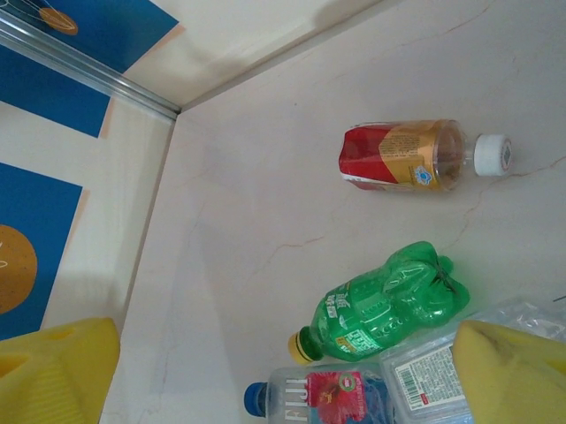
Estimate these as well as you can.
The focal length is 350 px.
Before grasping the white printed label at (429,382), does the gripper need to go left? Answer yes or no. no
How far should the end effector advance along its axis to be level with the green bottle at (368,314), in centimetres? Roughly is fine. 13 centimetres
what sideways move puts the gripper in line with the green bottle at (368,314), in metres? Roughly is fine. 0.06 metres to the right
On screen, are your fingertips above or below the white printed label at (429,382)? above
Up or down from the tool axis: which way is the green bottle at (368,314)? down
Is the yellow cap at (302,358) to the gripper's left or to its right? right
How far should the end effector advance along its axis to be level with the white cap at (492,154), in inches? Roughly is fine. 7 inches
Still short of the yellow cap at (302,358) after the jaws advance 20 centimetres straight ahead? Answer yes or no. no
